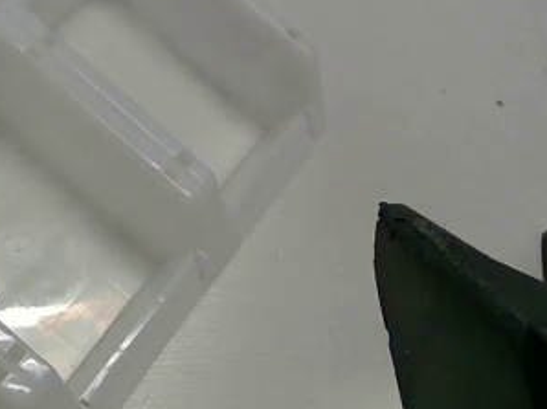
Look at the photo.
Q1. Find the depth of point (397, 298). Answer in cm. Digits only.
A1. 13.7

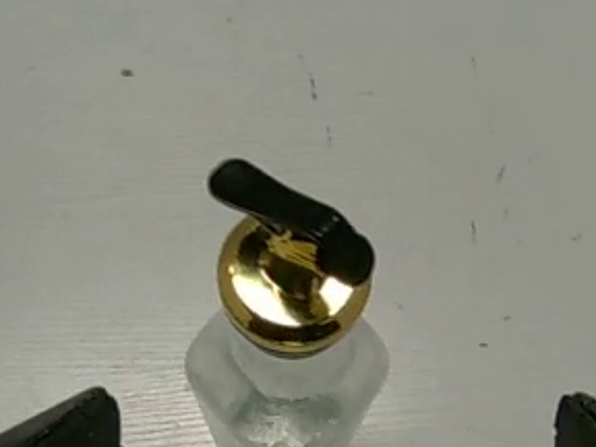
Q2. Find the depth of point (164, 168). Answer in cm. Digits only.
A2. 48.6

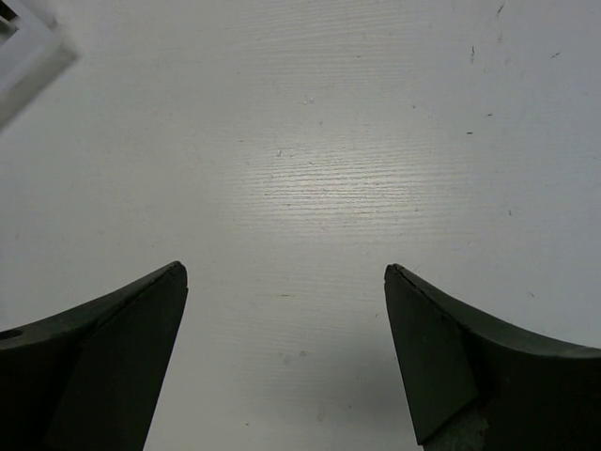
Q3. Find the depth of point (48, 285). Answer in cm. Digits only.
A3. 37.5

